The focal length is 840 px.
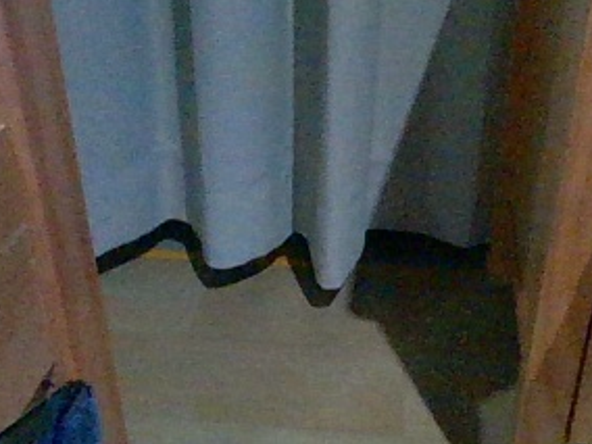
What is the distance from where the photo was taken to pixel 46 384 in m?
0.539

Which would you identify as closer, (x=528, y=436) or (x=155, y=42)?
(x=528, y=436)

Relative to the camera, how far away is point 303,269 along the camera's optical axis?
40.39 inches

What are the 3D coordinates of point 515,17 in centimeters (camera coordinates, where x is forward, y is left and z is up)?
(82.1, -22.0, 20.3)

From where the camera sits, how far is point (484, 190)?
948 millimetres

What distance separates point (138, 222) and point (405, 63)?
36.0 cm

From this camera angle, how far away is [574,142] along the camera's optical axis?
19.88 inches

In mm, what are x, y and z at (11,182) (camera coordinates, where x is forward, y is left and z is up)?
(472, 157, 22)

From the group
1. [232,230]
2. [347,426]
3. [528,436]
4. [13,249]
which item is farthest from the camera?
[232,230]

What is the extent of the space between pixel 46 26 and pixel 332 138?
1.401 ft

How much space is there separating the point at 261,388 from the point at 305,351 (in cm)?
7.2

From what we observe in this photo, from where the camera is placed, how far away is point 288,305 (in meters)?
0.968

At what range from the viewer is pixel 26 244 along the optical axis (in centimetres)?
49.2

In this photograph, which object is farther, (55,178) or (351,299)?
(351,299)

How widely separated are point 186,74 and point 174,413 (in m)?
0.355

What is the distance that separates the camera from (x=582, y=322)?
57.1cm

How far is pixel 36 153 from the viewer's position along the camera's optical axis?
1.574 feet

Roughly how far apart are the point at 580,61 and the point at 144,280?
2.191 ft

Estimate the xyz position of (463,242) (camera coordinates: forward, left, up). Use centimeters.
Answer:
(99.7, -20.4, -2.6)

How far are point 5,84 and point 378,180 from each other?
574mm

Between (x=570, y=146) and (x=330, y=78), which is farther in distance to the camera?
(x=330, y=78)

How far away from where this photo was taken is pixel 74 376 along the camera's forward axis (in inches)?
21.71

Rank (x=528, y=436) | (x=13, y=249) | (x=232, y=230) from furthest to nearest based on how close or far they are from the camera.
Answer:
(x=232, y=230)
(x=528, y=436)
(x=13, y=249)
